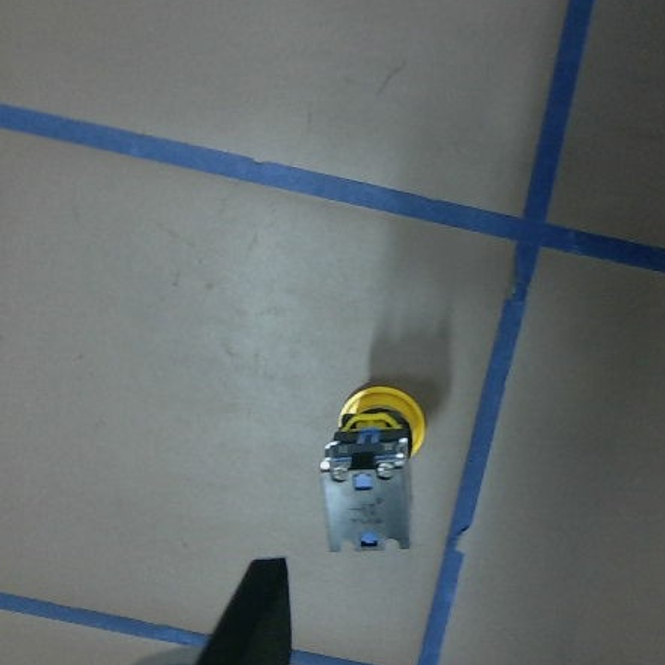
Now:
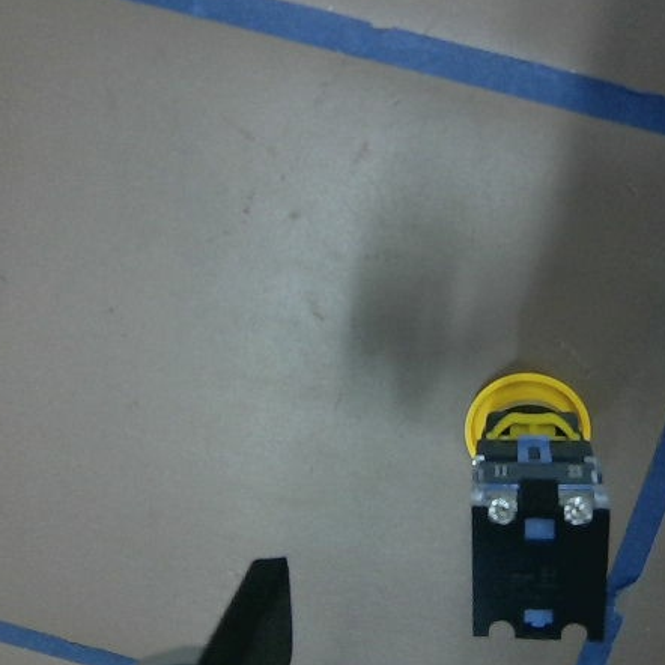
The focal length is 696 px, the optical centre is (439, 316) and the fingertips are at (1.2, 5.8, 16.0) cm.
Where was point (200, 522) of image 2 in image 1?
[155, 506]
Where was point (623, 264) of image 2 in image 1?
[436, 311]
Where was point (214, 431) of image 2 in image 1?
[161, 439]
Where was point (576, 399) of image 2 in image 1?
[413, 403]
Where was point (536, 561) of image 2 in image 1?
[363, 502]
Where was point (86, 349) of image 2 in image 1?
[64, 385]
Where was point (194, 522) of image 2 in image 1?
[151, 507]
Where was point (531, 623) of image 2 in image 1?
[365, 541]
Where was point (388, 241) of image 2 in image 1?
[276, 301]
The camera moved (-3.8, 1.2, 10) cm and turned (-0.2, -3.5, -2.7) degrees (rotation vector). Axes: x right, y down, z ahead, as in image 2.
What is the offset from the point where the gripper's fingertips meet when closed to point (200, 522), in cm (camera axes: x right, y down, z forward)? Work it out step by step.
In image 1: (155, 506)
Lens distortion: small
Corrected for the turn = (155, 506) rotated by (0.2, 3.5, 2.7) degrees = (195, 487)
Parallax in y = 487 − 522 = -35 px
Pixels from centre = 487 − 316 = 171 px
Depth = (focal length × move down − pixels from centre × move ahead) ÷ parallax = (696 × 1.2 − 171 × 10) ÷ (-35) = (835.2 − 1710) ÷ (-35) = -874.8 ÷ (-35) = 25.0 cm
Right of the camera = (x − centre x) × depth ÷ focal length = (200 − 439) × 25.0 ÷ 696 = -8.6 cm
Down from the camera = (y − centre y) × depth ÷ focal length = (522 − 316) × 25.0 ÷ 696 = 7.4 cm
From the fingertips = (right, down, depth) − fingertips = (-8.6, 7.4, 25.0) − (1.2, 5.8, 16.0) = (-9.8, 1.6, 9.0) cm
Would closing now pinch that exact spot? no
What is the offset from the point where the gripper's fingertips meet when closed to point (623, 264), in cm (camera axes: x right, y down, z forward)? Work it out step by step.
In image 1: (436, 311)
Lens distortion: small
Corrected for the turn = (436, 311) rotated by (0.2, 3.5, 2.7) degrees = (479, 309)
Parallax in x = 479 − 623 = -144 px
Pixels from centre = 479 − 439 = 40 px
Depth = (focal length × move right − pixels from centre × move ahead) ÷ parallax = (696 × (-3.8) − 40 × 10) ÷ (-144) = (-2644.8 − 400) ÷ (-144) = -3044.8 ÷ (-144) = 21.1 cm
Right of the camera = (x − centre x) × depth ÷ focal length = (623 − 439) × 21.1 ÷ 696 = 5.6 cm
Down from the camera = (y − centre y) × depth ÷ focal length = (264 − 316) × 21.1 ÷ 696 = -1.6 cm
From the fingertips = (right, down, depth) − fingertips = (5.6, -1.6, 21.1) − (1.2, 5.8, 16.0) = (4.4, -7.4, 5.1) cm
Would closing now pinch that exact spot? no
